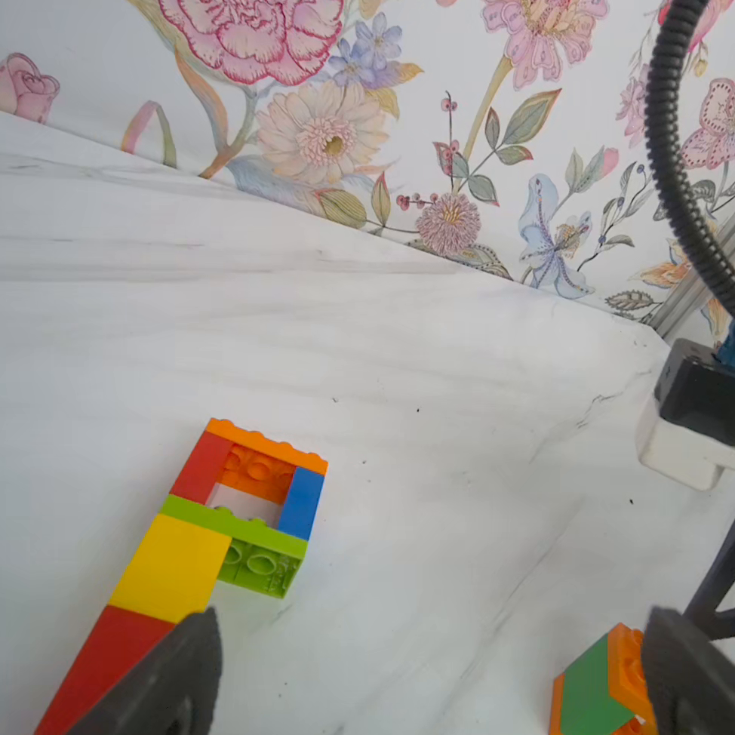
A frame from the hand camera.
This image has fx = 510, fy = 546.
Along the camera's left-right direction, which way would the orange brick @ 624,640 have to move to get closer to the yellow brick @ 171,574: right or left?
Left
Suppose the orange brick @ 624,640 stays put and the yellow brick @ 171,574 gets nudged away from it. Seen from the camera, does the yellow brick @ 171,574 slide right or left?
Left
